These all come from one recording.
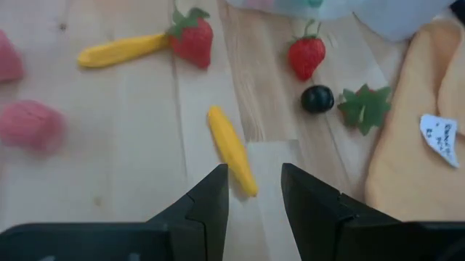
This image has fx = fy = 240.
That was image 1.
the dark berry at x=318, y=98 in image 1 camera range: 0.184 m
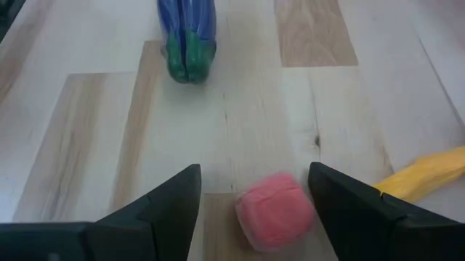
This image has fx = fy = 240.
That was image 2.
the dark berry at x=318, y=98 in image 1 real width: 0.025 m
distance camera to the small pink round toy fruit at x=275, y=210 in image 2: 0.083 m
